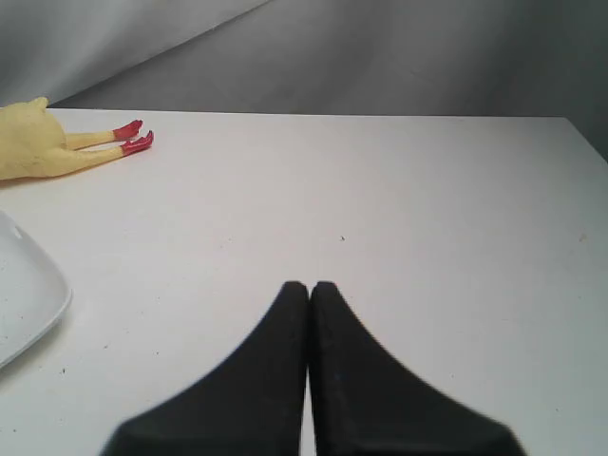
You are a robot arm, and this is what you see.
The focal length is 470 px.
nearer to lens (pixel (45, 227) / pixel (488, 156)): pixel (45, 227)
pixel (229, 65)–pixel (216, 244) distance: 0.555 metres
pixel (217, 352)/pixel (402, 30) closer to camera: pixel (217, 352)
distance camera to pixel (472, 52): 0.831 metres
